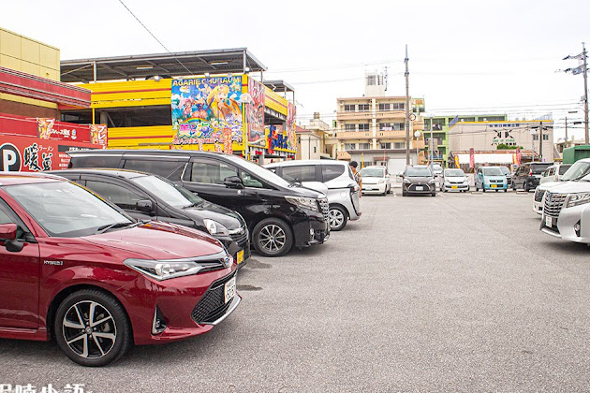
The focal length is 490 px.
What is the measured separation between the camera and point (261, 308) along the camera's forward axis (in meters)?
5.49

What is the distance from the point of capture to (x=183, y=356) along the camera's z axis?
13.6 ft

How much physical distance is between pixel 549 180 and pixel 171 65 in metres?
22.6

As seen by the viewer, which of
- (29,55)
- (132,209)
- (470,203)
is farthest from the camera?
(470,203)

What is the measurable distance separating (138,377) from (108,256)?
3.09ft

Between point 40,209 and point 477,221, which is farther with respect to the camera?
point 477,221

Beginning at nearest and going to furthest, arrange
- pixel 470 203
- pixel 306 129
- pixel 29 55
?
1. pixel 29 55
2. pixel 470 203
3. pixel 306 129

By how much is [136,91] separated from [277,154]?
1071 centimetres

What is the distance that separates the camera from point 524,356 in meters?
3.98

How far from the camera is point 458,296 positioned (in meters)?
5.85

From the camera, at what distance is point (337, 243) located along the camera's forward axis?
10.2 meters

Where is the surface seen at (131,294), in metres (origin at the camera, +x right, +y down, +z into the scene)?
(-1.25, 0.75, 3.82)

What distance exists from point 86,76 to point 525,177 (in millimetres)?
30305

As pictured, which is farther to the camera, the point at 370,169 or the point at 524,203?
the point at 370,169

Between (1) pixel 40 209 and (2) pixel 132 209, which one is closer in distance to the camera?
(1) pixel 40 209

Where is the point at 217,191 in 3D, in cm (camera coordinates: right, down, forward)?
(-135, -9, 864)

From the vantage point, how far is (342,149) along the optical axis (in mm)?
71623

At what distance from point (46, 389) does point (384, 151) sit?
221 ft

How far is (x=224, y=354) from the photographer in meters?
4.17

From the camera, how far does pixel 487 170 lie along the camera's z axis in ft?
107

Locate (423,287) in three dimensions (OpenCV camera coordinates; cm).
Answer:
(167, 118, 630)

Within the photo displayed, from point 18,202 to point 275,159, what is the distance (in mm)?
32469

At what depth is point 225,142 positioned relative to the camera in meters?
27.1
